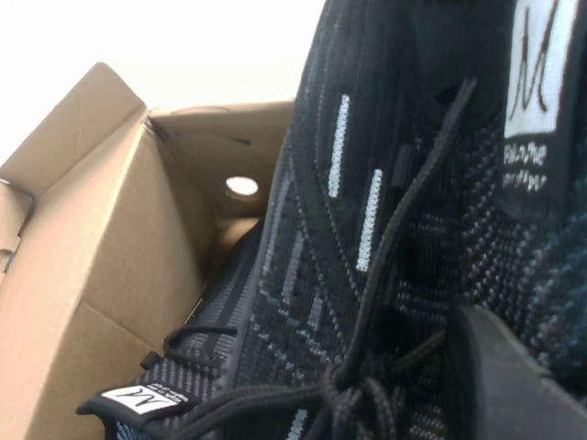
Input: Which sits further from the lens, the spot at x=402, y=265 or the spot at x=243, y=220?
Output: spot at x=243, y=220
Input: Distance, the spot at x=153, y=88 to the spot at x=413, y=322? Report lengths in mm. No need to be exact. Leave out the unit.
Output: 527
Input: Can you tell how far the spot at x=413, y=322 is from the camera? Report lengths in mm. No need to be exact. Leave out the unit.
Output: 126
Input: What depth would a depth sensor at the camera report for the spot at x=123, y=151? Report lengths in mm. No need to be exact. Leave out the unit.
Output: 353
